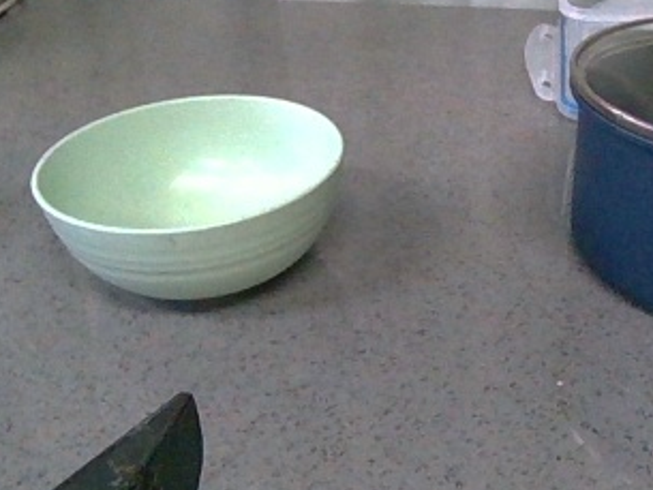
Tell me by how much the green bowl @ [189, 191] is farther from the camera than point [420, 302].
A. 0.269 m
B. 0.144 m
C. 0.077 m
C
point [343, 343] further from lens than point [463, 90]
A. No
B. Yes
A
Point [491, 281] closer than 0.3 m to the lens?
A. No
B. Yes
A
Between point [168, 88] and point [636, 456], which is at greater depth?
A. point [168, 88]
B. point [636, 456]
A
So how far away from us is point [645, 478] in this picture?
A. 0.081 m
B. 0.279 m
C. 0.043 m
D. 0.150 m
B
